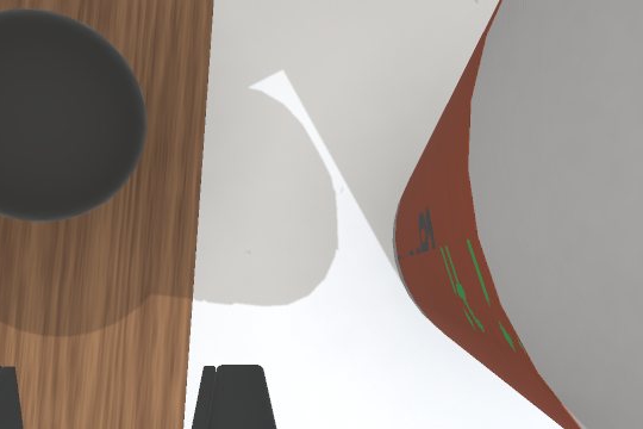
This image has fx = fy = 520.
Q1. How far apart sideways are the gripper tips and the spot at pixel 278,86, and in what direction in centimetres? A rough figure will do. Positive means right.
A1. +3

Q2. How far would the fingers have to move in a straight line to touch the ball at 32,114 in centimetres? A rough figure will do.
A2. 7

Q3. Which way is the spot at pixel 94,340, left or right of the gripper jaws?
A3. left

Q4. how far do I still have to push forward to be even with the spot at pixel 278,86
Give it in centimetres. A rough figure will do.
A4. 8

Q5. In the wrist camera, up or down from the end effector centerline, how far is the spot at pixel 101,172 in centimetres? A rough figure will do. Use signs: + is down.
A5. -4

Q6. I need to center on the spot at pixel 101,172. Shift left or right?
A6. left

